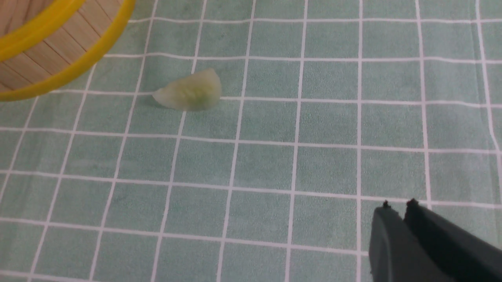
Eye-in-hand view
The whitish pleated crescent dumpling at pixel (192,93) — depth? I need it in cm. The depth is 29.6 centimeters.
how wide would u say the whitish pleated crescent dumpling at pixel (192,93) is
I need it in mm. Looks like 29 millimeters.
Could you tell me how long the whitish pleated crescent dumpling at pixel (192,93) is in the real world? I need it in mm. It comes to about 54 millimeters.
